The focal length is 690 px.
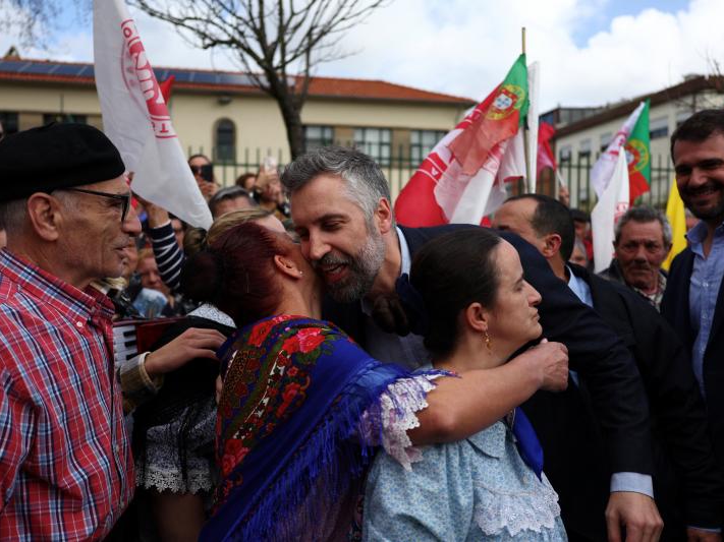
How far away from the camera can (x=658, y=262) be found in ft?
15.9

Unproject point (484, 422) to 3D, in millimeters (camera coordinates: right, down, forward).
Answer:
(296, 368, 1681)

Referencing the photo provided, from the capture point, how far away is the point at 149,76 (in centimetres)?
366

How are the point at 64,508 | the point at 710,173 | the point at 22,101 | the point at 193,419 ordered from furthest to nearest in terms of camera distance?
the point at 22,101 > the point at 710,173 > the point at 193,419 > the point at 64,508

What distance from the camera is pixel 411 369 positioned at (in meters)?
2.36

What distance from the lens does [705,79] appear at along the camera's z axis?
1533 cm

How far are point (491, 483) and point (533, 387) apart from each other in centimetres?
27

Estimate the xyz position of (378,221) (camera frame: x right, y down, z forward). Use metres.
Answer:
(0.06, -0.17, 2.39)

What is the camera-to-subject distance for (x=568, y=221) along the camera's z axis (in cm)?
391

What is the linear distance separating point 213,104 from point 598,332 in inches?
1208

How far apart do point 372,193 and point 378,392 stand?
3.02 feet

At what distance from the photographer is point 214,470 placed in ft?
7.35

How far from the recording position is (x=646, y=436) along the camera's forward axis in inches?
87.6

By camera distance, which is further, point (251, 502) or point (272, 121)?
point (272, 121)

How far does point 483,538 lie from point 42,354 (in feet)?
3.86

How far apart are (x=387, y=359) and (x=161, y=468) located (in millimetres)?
831

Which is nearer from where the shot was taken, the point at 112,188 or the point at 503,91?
the point at 112,188

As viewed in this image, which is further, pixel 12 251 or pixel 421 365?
pixel 421 365

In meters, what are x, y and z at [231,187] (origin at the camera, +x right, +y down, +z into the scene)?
(-0.87, -0.56, 4.62)

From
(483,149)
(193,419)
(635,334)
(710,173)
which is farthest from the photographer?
(483,149)

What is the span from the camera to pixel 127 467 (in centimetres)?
199

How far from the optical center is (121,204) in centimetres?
194

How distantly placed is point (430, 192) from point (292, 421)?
388 centimetres
